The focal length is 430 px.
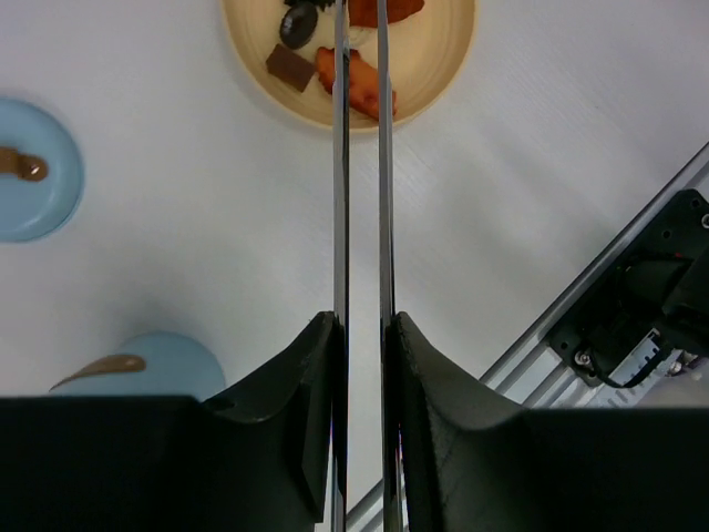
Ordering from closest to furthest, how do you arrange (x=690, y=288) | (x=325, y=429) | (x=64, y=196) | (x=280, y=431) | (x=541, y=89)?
1. (x=280, y=431)
2. (x=325, y=429)
3. (x=690, y=288)
4. (x=64, y=196)
5. (x=541, y=89)

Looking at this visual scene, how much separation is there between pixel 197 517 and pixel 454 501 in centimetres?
3.6

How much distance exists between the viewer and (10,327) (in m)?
0.35

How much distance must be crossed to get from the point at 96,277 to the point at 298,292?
0.17 meters

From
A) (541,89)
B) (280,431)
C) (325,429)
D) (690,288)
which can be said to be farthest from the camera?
(541,89)

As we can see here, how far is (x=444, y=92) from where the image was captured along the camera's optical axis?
13.62 inches

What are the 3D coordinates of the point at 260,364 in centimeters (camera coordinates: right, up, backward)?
(-8.6, -8.4, -37.5)

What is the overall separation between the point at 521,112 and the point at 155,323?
1.196 ft

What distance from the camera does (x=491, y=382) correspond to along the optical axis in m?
0.40

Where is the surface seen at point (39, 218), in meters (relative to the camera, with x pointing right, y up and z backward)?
(-0.245, 0.037, -0.327)

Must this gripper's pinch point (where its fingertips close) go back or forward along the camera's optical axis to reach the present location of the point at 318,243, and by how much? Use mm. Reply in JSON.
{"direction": "forward", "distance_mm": 222}

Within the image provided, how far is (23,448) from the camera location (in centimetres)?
3.3

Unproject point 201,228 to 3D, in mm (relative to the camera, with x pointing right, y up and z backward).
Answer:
(-132, 32, -359)

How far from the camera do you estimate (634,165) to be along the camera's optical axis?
39.7cm

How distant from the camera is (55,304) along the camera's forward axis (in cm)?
35.2

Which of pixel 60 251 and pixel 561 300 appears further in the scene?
pixel 561 300

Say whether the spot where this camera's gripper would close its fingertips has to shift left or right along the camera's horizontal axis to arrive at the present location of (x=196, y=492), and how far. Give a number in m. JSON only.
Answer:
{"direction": "left", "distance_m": 0.017}

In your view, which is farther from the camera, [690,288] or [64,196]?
[64,196]

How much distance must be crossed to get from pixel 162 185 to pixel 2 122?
0.378ft

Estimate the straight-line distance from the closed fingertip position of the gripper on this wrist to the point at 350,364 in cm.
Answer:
24.5

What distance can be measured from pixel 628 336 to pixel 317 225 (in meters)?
0.30

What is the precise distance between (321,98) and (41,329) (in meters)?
0.30

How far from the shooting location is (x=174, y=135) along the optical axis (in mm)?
351

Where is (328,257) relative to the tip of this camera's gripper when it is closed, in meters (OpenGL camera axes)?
(-0.028, 0.027, -0.224)

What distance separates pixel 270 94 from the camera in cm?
33.0

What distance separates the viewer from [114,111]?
13.55 inches

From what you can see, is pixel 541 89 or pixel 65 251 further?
pixel 541 89
